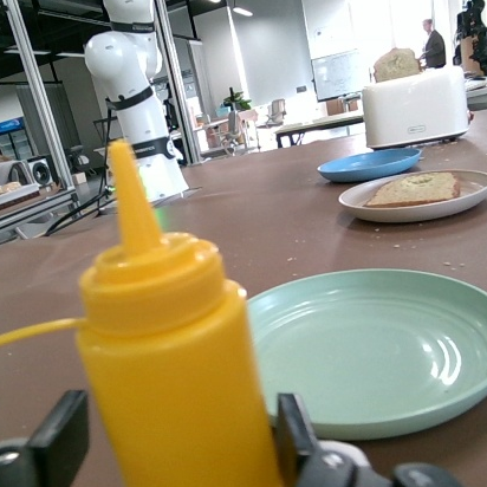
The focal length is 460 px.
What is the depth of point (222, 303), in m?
0.11
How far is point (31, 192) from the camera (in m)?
2.05
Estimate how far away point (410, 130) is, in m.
1.07
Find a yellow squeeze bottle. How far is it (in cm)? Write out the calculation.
Position in the image: (166, 346)
Endpoints: (82, 354), (248, 322)
Size in pixels = sqrt((248 - 82)^2 + (354 - 322)^2) = 169 px
Real size ≈ 4.2 cm
Depth = focal length * real size / size in pixels = 460 * 4.2 / 169 = 11.4 cm
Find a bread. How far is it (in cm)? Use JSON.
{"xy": [426, 187], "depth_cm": 62.4}
